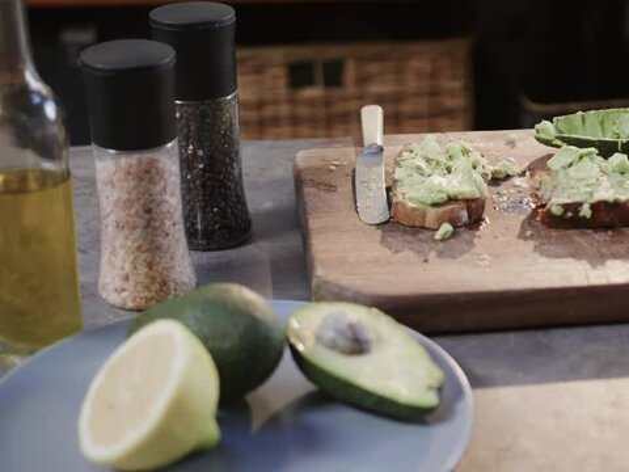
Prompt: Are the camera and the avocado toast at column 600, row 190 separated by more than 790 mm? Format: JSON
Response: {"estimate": true}

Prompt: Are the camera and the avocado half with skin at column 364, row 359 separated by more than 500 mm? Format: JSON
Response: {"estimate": true}

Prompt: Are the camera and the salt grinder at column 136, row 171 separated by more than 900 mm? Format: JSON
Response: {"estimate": true}

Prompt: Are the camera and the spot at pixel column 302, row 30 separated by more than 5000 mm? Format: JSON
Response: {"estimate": false}

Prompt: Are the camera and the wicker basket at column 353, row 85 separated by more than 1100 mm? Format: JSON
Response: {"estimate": true}

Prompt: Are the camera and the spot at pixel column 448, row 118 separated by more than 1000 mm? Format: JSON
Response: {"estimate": true}

